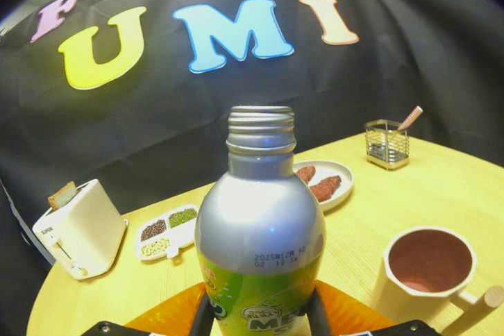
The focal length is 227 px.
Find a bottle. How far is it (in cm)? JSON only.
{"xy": [260, 233], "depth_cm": 8.2}
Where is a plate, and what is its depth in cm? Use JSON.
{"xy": [346, 186], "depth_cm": 42.5}
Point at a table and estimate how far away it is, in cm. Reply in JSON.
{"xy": [456, 192], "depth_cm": 33.1}
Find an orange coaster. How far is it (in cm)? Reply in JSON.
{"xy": [349, 314], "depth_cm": 9.3}
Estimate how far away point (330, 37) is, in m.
0.60
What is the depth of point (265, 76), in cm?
60.3
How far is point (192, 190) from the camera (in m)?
0.62
